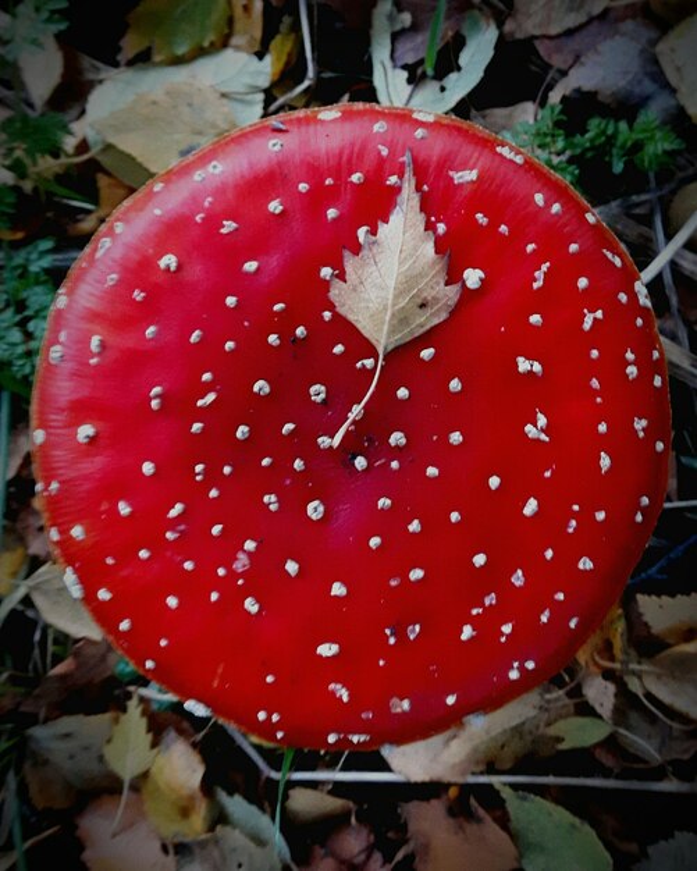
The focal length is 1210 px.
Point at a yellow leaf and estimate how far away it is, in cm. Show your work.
Position in the image: (394, 283)
Edge pixels: (335, 444), (408, 152)
Apparent size = √((408 - 335)² + (444 - 152)²) = 301 px
Physical size ≈ 6.3 cm
Depth = focal length × physical size / apparent size = 1210 × 6.3 / 301 = 25.3 cm
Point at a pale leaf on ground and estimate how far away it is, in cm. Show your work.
Position in the image: (479, 740)
Edge pixels: (393, 770), (571, 706)
Apparent size = √((571 - 393)² + (770 - 706)²) = 189 px
Physical size ≈ 5.1 cm
Depth = focal length × physical size / apparent size = 1210 × 5.1 / 189 = 32.7 cm
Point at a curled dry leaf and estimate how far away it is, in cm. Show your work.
Position in the image: (177, 790)
Edge pixels: (170, 731), (181, 836)
Apparent size = √((181 - 170)² + (836 - 731)²) = 106 px
Physical size ≈ 2.9 cm
Depth = focal length × physical size / apparent size = 1210 × 2.9 / 106 = 33.1 cm
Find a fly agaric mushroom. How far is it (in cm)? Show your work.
Position in the image: (349, 427)
Edge pixels: (132, 661), (566, 188)
Apparent size = √((566 - 132)² + (661 - 188)²) = 642 px
Physical size ≈ 13.8 cm
Depth = focal length × physical size / apparent size = 1210 × 13.8 / 642 = 26.0 cm
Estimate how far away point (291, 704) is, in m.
0.264
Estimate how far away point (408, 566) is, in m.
0.260
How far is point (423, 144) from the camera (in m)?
0.261
